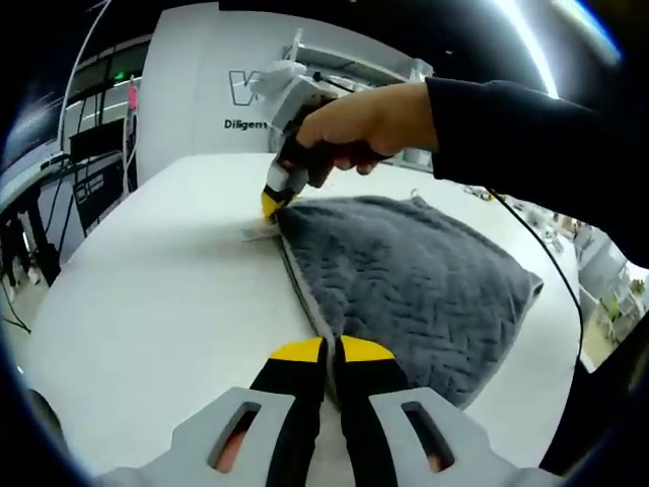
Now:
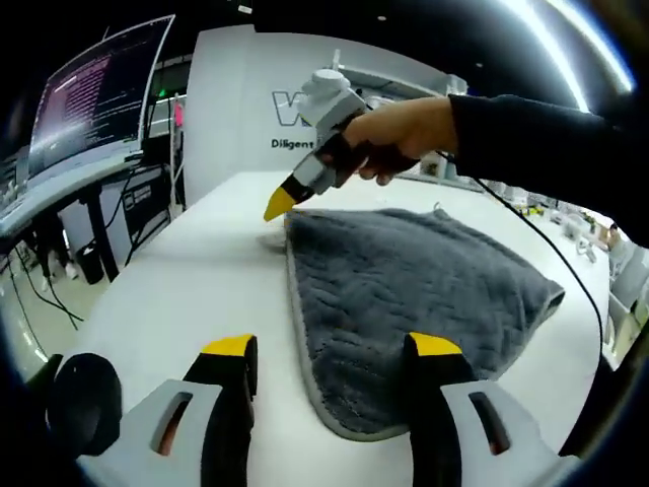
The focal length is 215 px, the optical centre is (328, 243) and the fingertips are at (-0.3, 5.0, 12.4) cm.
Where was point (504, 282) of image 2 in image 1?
[491, 274]
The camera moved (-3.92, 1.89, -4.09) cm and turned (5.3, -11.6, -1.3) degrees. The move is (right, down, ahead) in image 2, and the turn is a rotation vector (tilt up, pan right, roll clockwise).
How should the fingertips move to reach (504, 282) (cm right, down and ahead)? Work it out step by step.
Match in image 1: (491, 274)
Lens distortion: too large to triangulate
Depth by eye: about 20.3 cm
Right of the camera: about 22.6 cm
Down from the camera: about 5.1 cm
Offset = (right, down, depth) - fingertips = (22.6, 5.1, 20.3) - (-0.3, 5.0, 12.4) = (22.9, 0.1, 7.9) cm
Would closing now pinch that exact spot? no
